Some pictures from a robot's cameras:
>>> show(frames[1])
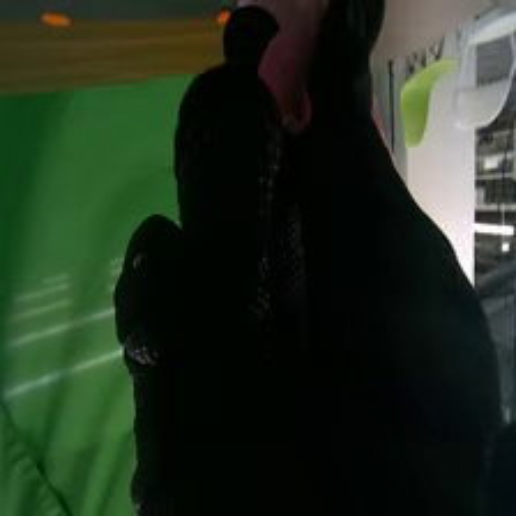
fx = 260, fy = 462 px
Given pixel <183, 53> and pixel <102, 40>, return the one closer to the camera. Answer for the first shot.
Pixel <102, 40> is nearer.
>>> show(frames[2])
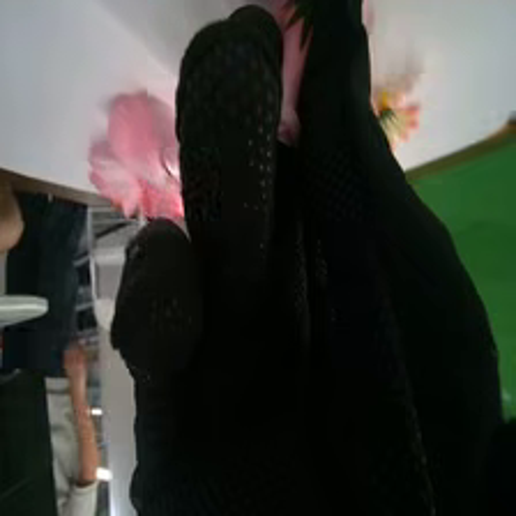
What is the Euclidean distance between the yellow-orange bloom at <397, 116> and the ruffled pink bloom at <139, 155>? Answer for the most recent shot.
About 0.150 m apart.
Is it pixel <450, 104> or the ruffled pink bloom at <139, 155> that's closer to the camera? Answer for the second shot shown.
Should be the ruffled pink bloom at <139, 155>.
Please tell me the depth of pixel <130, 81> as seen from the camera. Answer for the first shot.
I'd say 0.343 m.
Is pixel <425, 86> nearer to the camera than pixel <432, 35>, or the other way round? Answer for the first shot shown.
Pixel <432, 35>, by the look of it.
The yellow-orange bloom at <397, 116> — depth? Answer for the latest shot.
The yellow-orange bloom at <397, 116> sits about 0.158 m away.
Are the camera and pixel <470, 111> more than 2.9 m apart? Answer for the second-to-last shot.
no
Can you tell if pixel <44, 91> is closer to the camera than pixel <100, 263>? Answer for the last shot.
yes
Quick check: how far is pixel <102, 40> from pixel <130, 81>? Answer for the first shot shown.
0.090 m
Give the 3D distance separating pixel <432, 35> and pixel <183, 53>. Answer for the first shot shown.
0.387 m
